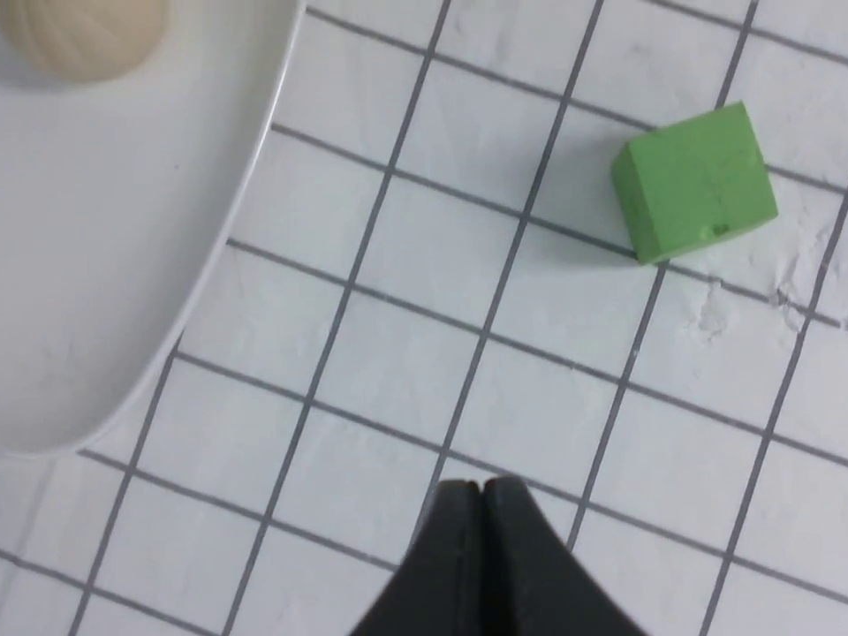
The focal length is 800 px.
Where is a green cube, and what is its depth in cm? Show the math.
Pixel: (692, 181)
Edge pixels: (621, 208), (763, 160)
Span in the image = sqrt((763 - 621)**2 + (208 - 160)**2) = 150 px
Real span ~ 4.2 cm
Distance = focal length * real span / span in the image = 800 * 4.2 / 150 = 22.4 cm
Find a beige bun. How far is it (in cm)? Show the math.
Pixel: (83, 34)
Edge pixels: (10, 42), (159, 42)
Span in the image = 159 - 10 = 149 px
Real span ~ 4.4 cm
Distance = focal length * real span / span in the image = 800 * 4.4 / 149 = 23.6 cm
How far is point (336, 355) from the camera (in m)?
0.260
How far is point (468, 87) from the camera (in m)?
0.263
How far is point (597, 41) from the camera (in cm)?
26.1
